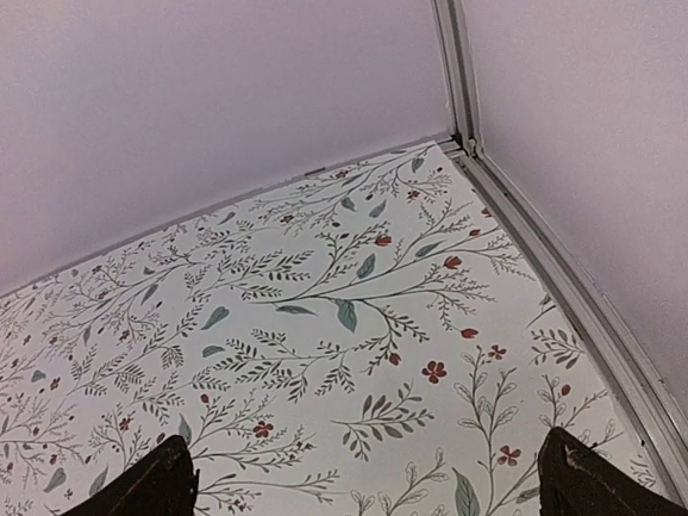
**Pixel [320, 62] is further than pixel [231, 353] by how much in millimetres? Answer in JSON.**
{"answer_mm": 123}

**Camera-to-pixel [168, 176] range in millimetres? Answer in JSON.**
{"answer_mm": 513}

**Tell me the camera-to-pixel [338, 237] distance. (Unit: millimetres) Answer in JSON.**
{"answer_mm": 405}

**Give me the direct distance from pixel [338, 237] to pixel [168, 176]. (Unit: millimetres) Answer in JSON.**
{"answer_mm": 273}

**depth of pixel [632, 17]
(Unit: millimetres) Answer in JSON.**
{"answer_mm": 159}

